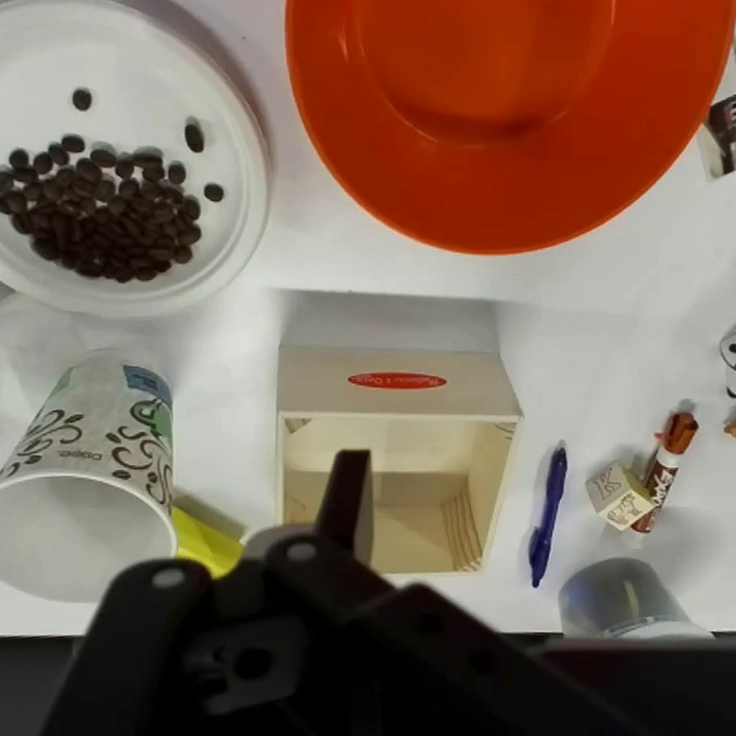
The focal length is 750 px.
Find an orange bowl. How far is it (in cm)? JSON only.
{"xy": [503, 193], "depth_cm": 34.4}
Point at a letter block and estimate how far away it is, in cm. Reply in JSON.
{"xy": [619, 496], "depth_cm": 50.0}
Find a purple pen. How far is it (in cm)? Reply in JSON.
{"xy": [549, 511], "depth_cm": 52.7}
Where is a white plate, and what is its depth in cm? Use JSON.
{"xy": [223, 245], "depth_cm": 37.3}
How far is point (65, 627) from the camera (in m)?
0.536
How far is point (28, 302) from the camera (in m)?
0.374
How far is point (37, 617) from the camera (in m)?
0.527
